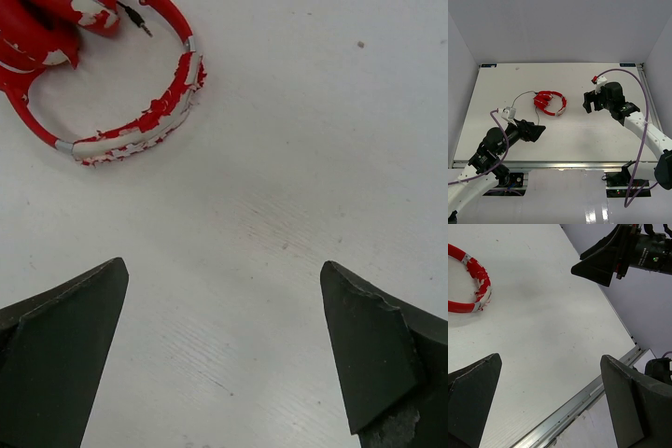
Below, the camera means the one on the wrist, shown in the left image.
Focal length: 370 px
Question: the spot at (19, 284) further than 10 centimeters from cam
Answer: Yes.

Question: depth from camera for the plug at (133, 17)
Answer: The camera sees the plug at (133, 17) at a depth of 34.3 centimeters.

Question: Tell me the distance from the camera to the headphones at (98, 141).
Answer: Seen from the camera, the headphones at (98, 141) lie at a depth of 30.1 centimeters.

